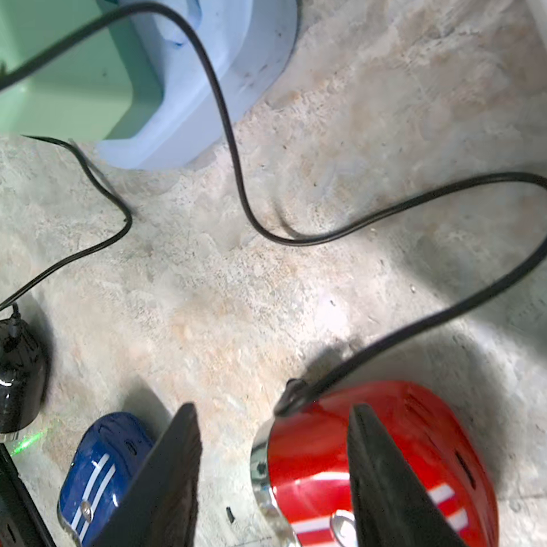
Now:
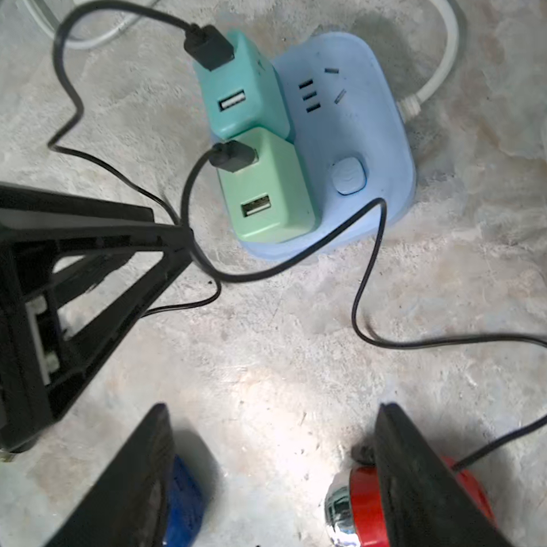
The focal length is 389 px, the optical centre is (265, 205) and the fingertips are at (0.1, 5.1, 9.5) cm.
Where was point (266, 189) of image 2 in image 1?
[0, 49]
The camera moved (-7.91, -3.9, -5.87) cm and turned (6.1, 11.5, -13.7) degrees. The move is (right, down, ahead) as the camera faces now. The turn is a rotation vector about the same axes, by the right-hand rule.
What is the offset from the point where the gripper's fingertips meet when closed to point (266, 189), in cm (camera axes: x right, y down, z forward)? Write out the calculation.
Same point in image 1: (0, 49)
Lens distortion: small
Corrected for the turn = (0, 49) rotated by (-6.1, -11.5, 13.7) degrees = (-67, 0)
Parallax in x = -67 - 266 = -333 px
Pixels from centre = -67 - 265 = -332 px
Depth = (focal length * move right - pixels from centre * move ahead) / parallax = (389 * (-7.91) - (-332) * (-5.87)) / (-333) = (-3076.99 - 1948.84) / (-333) = -5025.83 / (-333) = 15.1 cm
Right of the camera = (x - centre x) * depth / focal length = (266 - 265) * 15.1 / 389 = 0.0 cm
Down from the camera = (y - centre y) * depth / focal length = (189 - 205) * 15.1 / 389 = -0.6 cm
From the fingertips = (right, down, depth) - fingertips = (0.0, -0.6, 15.1) - (0.1, 5.1, 9.5) = (-0.1, -5.7, 5.6) cm
If I closed now, would that point be between the fingertips? no
